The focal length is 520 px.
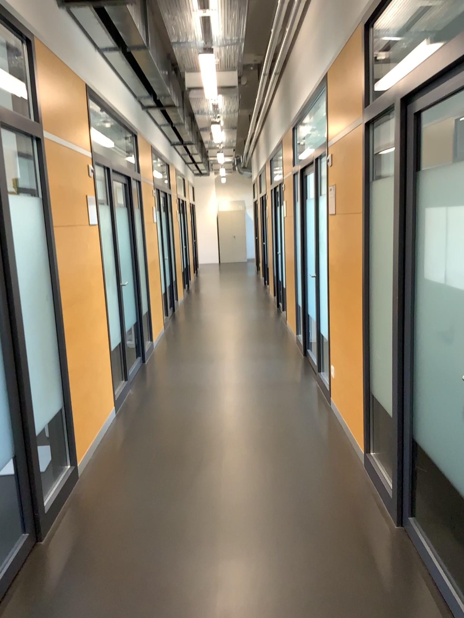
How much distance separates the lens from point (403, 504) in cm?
257

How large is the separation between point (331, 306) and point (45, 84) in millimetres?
2284

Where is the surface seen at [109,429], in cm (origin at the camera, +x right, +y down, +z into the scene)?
(-94, 98, 397)

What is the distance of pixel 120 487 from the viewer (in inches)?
122

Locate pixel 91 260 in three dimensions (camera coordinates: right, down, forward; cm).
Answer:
(-101, -30, 376)

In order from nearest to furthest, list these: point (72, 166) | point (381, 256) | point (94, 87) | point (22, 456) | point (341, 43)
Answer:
1. point (22, 456)
2. point (381, 256)
3. point (72, 166)
4. point (341, 43)
5. point (94, 87)

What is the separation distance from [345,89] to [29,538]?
3.08m

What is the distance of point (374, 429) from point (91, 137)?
9.63 feet

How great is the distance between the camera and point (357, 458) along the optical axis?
3.34 meters

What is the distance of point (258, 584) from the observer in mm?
2236

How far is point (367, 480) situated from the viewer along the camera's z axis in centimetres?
306

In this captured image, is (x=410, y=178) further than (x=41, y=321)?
No

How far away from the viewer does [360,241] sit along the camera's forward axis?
10.5 ft

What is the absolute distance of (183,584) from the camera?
2.26 meters

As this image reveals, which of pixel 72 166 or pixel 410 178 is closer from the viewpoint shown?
pixel 410 178

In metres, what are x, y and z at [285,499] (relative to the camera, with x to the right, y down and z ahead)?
(0.30, 1.11, 2.89)

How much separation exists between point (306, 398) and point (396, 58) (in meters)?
2.73

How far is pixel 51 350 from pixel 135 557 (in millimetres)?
1221

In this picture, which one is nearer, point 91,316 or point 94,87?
point 91,316

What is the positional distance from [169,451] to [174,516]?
811mm

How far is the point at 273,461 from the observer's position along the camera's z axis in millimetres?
3361

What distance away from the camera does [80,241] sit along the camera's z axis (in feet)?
11.4

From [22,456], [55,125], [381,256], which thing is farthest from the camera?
[55,125]
